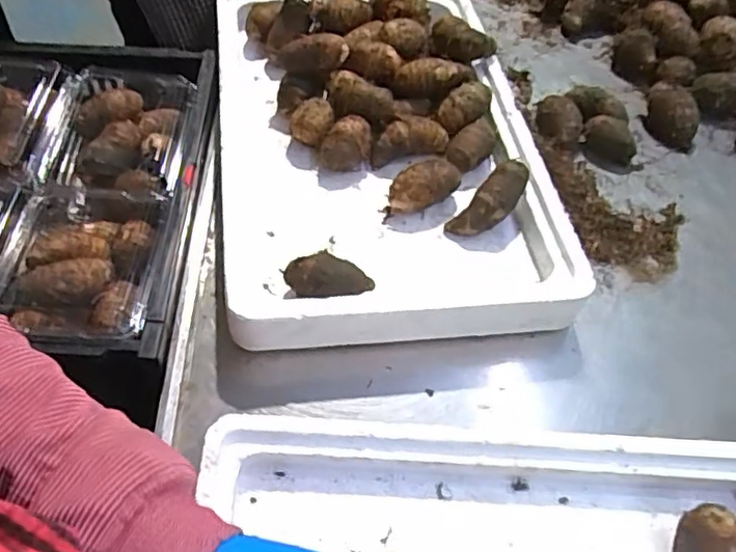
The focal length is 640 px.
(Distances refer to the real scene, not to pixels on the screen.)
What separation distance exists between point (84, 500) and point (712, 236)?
622mm

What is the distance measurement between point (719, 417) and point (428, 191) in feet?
0.991

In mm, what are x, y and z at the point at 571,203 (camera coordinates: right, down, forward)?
(202, -72, 657)

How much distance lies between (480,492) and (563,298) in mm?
169

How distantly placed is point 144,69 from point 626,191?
541 millimetres

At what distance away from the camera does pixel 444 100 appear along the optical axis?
25.83 inches

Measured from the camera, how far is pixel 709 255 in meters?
0.644

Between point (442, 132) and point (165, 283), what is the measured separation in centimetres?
31.0

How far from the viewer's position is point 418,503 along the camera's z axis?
457 millimetres

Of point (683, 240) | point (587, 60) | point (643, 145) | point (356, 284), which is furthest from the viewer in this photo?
point (587, 60)

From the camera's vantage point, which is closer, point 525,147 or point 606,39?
point 525,147

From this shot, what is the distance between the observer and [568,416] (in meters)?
0.527

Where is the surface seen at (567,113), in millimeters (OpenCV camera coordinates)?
(212, -174, 703)

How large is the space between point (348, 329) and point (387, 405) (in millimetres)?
67

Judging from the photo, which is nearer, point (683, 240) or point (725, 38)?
point (683, 240)

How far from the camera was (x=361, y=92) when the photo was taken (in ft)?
2.077

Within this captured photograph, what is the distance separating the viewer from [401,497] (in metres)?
0.459

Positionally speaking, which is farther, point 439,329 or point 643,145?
point 643,145

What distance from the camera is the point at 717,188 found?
70.8 centimetres

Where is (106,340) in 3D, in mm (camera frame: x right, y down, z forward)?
(-207, 51, 494)

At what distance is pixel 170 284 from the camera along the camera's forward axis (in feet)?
1.774

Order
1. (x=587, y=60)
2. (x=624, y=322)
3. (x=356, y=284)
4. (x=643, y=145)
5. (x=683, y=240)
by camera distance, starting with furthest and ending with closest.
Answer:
(x=587, y=60), (x=643, y=145), (x=683, y=240), (x=624, y=322), (x=356, y=284)

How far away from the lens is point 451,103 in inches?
25.91
